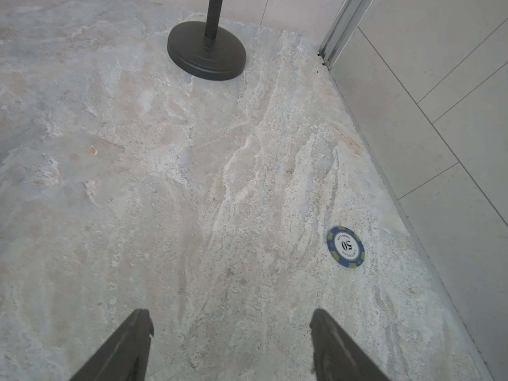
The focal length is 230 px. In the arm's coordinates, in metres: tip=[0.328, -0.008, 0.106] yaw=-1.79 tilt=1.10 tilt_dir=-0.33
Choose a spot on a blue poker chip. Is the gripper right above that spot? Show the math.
Blue poker chip: at (344, 243)
Spot straight below the gripper: (202, 338)
Gap right in the picture ≈ 0.142 m
Gap up in the picture ≈ 0.082 m
Picture right, in the arm's axes = (cos(yaw), sin(yaw)) = (cos(-1.79), sin(-1.79)) = (-0.217, -0.976)
Picture up, in the arm's axes = (-sin(yaw), cos(yaw)) = (0.976, -0.217)
Move = gap right * picture right + gap up * picture up = 0.142 * (-0.217, -0.976) + 0.082 * (0.976, -0.217) = (0.049, -0.156) m
Goal = tip + move = (0.328, -0.008) + (0.049, -0.156) = (0.377, -0.164) m
Distance to move = sqrt(0.049^2 + (-0.156)^2) = 0.164 m
Lined up (within 0.02 m)? 0.164 >= 0.02, so no
